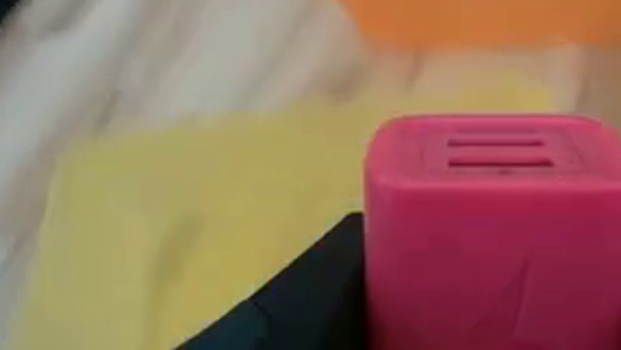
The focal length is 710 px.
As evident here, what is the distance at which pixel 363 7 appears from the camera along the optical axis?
1.111 ft

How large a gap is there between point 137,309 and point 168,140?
8.3 cm

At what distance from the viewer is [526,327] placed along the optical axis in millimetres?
82

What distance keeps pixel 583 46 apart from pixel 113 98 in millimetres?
247

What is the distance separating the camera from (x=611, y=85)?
1.034 feet

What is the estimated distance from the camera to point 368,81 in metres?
0.356

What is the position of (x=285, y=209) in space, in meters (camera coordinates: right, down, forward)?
(-0.010, 0.016, 0.333)

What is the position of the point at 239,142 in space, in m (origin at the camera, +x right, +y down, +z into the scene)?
(-0.027, -0.013, 0.288)

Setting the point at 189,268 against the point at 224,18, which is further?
the point at 224,18

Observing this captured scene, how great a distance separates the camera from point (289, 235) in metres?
0.326

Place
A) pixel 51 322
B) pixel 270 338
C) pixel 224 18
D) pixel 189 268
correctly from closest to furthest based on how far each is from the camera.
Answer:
pixel 270 338
pixel 51 322
pixel 189 268
pixel 224 18

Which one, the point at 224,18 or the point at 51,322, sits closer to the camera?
the point at 51,322

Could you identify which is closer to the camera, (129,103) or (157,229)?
(157,229)

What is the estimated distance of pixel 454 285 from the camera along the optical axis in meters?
0.082

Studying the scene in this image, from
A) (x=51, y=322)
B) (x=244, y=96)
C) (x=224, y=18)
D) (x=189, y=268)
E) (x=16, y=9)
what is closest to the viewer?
(x=51, y=322)

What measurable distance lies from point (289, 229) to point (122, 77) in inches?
5.58

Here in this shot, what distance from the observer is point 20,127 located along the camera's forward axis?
40.3cm

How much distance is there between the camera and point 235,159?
298 mm

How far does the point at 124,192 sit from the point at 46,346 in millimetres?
64

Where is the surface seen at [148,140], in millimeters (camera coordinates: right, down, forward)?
(-61, -14, 289)

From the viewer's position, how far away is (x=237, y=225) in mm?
336

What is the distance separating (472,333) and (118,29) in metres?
0.376

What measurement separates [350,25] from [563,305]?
0.312 m
